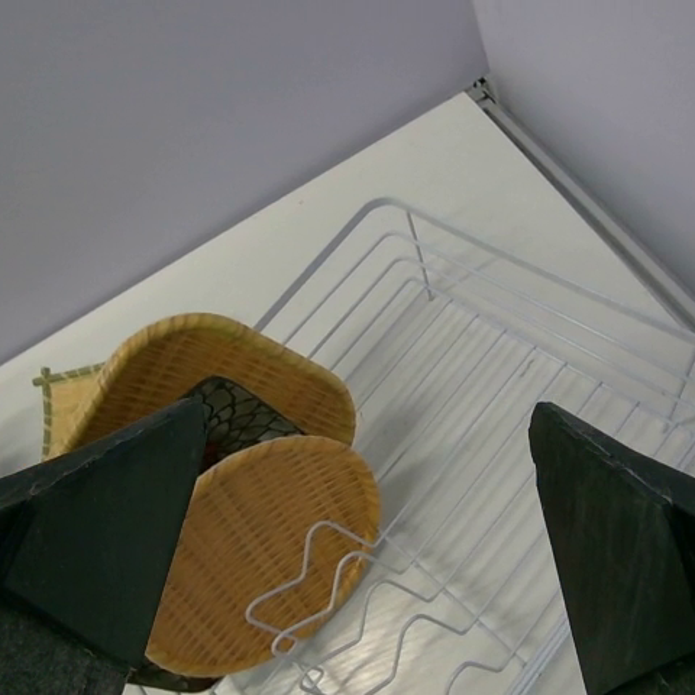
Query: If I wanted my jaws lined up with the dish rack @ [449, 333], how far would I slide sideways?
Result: The left/right gap between the gripper fingers and the dish rack measures 2.4 inches right.
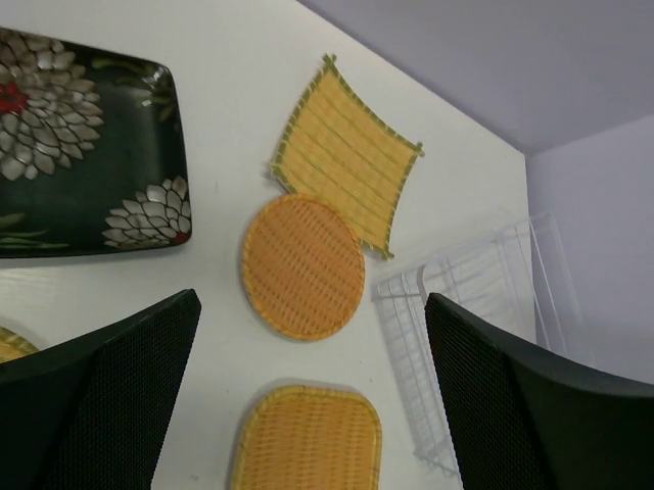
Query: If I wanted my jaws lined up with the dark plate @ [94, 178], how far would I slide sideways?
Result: The left/right gap between the gripper fingers and the dark plate @ [94, 178] measures 8.3 inches left.
